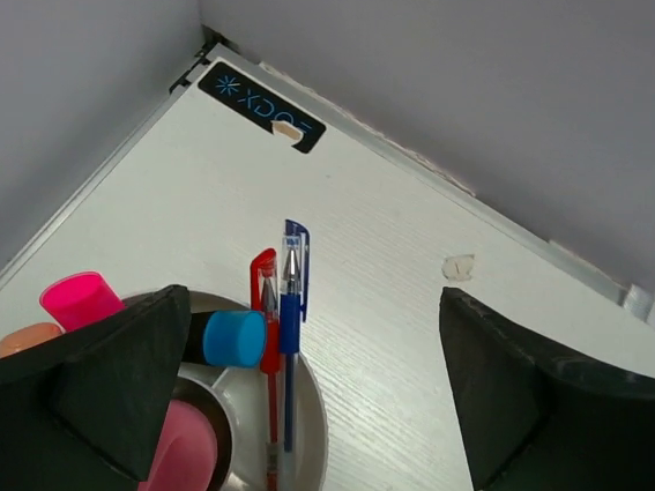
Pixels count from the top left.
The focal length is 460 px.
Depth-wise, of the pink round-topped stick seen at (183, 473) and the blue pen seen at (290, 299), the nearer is the pink round-topped stick.
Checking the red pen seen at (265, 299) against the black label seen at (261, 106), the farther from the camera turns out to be the black label.
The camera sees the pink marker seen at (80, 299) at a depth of 190 mm.
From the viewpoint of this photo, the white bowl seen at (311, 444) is 232 mm away.
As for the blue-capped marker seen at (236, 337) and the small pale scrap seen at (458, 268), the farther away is the small pale scrap.
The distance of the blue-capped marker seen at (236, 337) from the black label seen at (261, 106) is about 245 mm.
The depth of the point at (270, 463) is 220 mm.
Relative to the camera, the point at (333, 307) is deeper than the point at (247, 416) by 113 mm.
